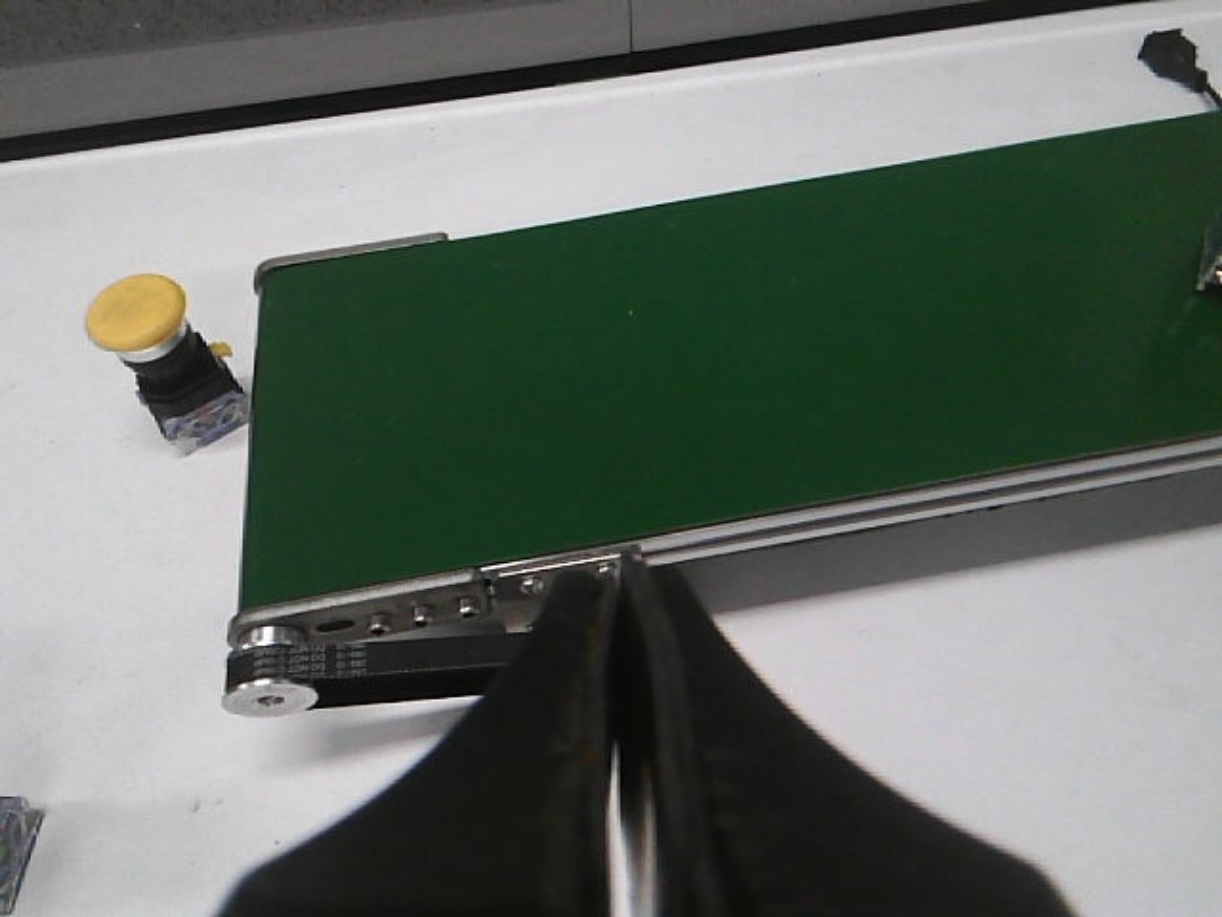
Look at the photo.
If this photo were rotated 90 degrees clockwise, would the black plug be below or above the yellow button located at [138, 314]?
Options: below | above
below

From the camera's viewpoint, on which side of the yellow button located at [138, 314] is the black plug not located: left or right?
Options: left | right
left

